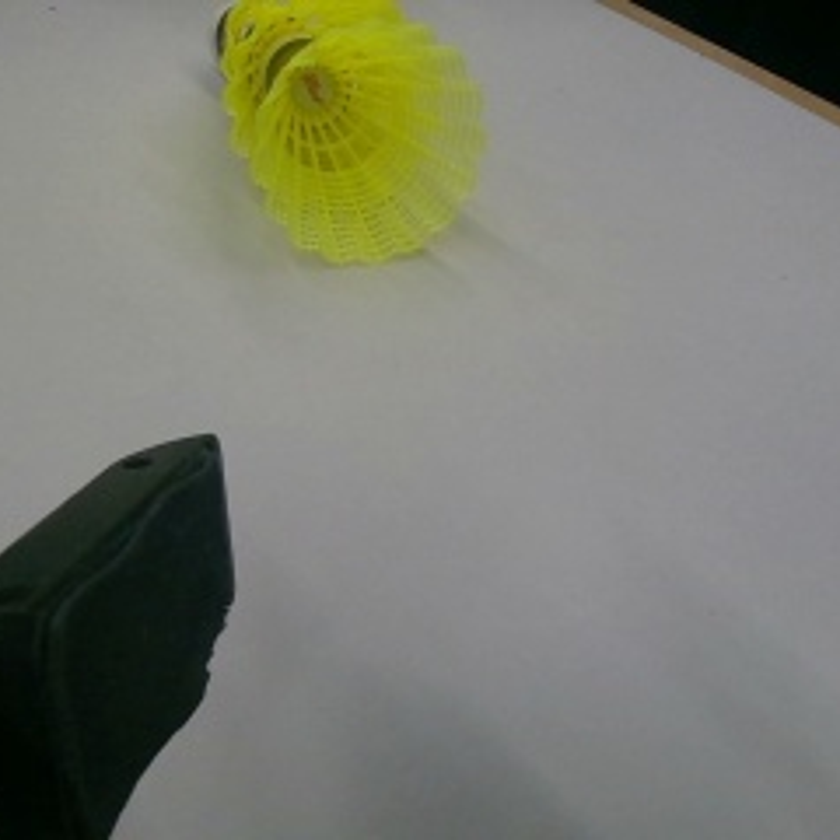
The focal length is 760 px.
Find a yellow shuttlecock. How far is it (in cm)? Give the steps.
Position in the image: (351, 96)
Edges: (232, 131), (481, 131)
Apparent size = 481 - 232 = 249 px
Physical size: about 7.0 cm
Depth = focal length * physical size / apparent size = 760 * 7.0 / 249 = 21.4 cm
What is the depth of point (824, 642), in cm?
16.0
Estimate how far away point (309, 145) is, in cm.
21.6
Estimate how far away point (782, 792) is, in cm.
13.4
